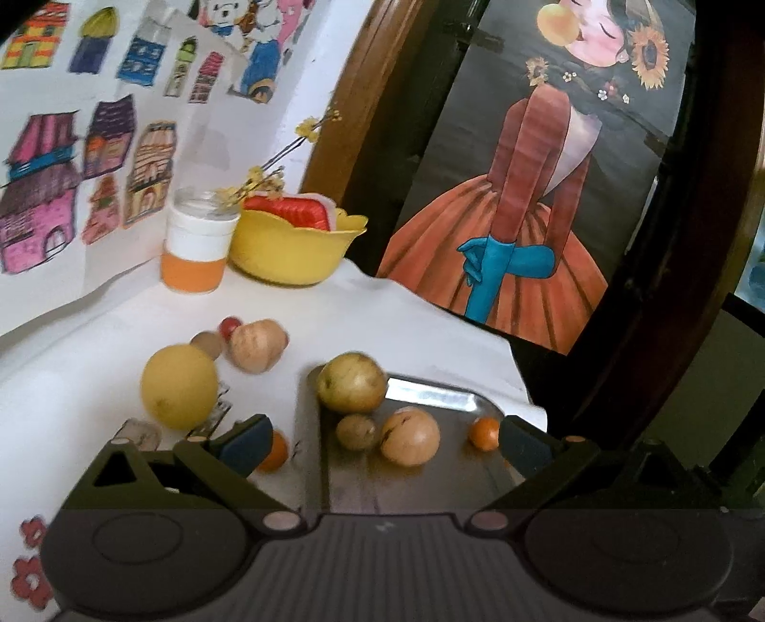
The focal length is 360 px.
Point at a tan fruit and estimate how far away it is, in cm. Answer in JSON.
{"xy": [410, 436], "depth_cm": 25.4}
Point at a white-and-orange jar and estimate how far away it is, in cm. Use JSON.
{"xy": [196, 249], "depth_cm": 33.0}
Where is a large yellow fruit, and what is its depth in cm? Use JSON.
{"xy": [179, 386], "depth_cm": 18.7}
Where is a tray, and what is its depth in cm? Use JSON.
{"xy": [430, 397], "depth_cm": 35.1}
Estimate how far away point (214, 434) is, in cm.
22.2
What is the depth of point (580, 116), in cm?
64.8
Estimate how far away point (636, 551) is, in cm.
3.9
